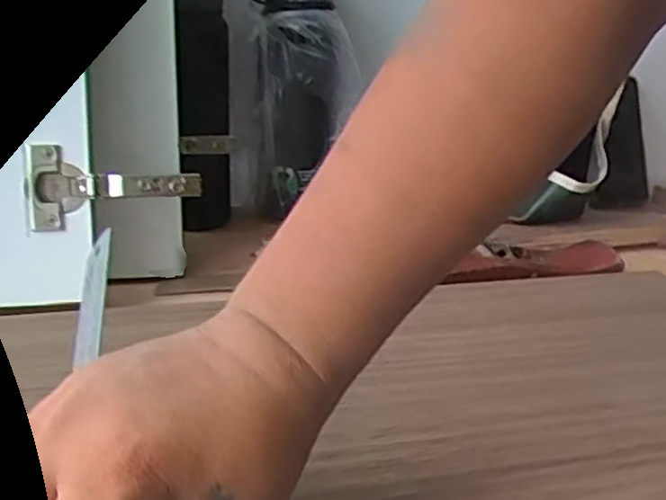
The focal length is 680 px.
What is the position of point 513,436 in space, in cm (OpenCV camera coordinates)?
(9.8, 10.1, 36.8)

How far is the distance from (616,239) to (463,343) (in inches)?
12.24

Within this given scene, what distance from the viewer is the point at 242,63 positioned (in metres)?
0.65

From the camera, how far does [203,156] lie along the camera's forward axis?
62.9 cm

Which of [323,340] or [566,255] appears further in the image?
[566,255]

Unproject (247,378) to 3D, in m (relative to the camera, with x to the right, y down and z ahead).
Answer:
(-0.029, 0.043, 0.229)

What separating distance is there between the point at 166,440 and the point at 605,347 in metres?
0.35

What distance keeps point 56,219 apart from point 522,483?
14.17 inches

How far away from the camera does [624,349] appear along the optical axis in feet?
1.50

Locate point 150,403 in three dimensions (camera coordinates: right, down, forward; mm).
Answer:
(-57, 48, 210)

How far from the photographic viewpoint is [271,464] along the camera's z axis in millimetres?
221

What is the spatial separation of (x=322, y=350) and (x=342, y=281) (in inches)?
1.01

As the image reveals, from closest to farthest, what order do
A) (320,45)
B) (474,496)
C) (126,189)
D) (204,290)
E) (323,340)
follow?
(323,340) < (474,496) < (126,189) < (204,290) < (320,45)

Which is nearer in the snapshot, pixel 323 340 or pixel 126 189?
pixel 323 340

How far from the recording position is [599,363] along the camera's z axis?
44.2cm

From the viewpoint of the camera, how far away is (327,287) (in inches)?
9.75

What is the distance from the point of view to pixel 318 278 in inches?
9.84

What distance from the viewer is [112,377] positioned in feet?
0.73

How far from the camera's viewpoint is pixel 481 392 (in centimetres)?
40.5

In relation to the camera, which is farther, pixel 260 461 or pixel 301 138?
pixel 301 138

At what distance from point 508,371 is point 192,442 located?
27.1 cm

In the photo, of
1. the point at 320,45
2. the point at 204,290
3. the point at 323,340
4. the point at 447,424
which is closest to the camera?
the point at 323,340

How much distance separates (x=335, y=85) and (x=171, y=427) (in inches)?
21.13
